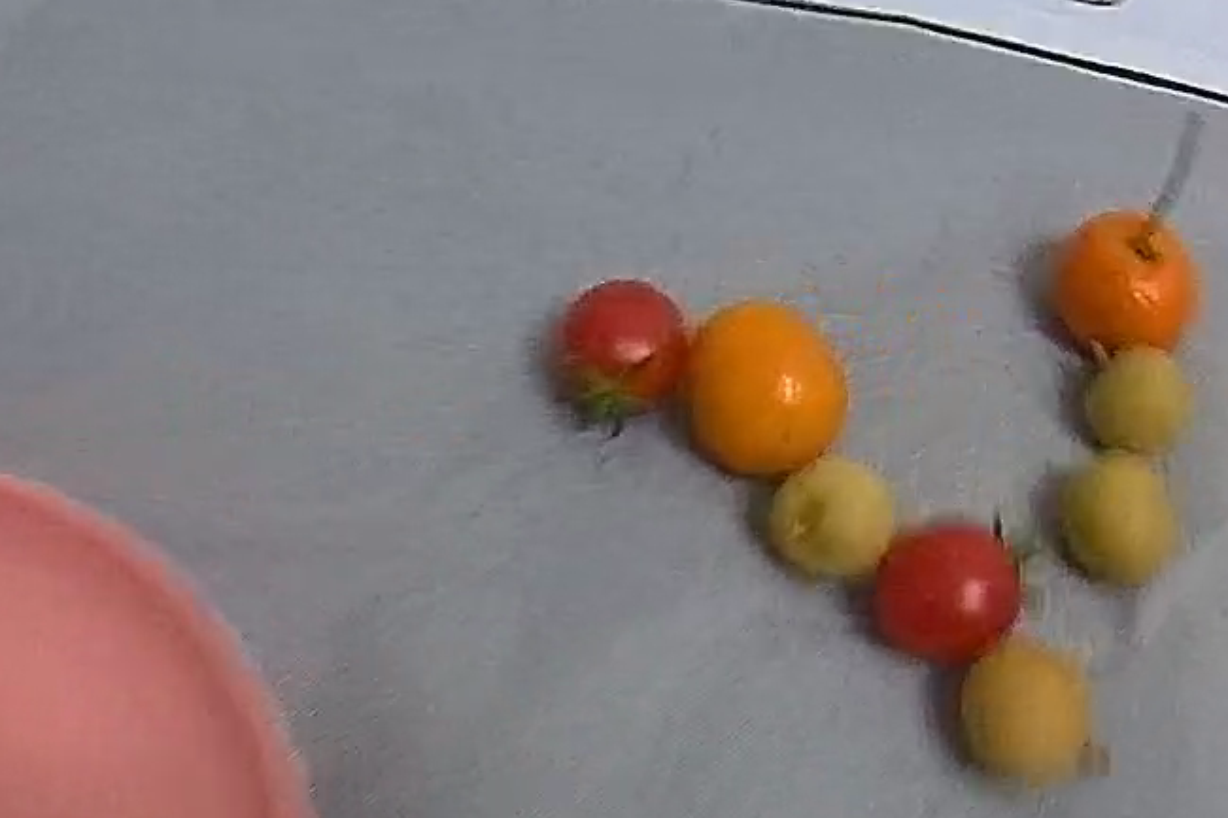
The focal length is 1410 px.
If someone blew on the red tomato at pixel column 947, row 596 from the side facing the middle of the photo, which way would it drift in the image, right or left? right
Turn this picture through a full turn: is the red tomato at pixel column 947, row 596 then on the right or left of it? right
